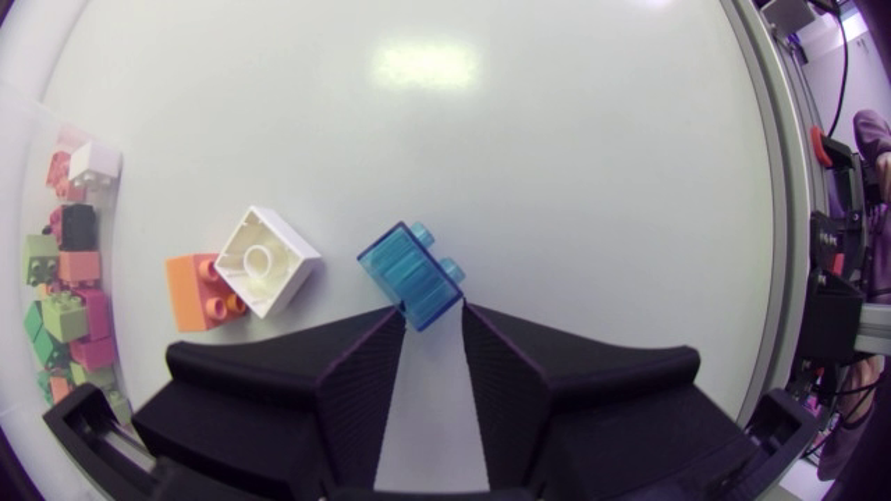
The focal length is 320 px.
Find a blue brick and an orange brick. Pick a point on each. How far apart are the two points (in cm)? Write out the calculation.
Blue brick: pixel (411, 273), depth: about 9.7 cm
Orange brick: pixel (198, 290), depth: about 9.8 cm
Offset in the image plane: about 8.7 cm
Depth offset = 9.8 - 9.7 = 0.1 cm
Total distance = sqrt(offset in the image plane^2 + depth offset^2) = sqrt(8.7^2 + 0.1^2) = 8.7 cm
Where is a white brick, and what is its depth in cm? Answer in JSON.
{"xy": [265, 260], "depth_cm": 11.1}
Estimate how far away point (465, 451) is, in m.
0.12
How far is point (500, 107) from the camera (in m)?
0.13
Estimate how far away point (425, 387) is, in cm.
12.6
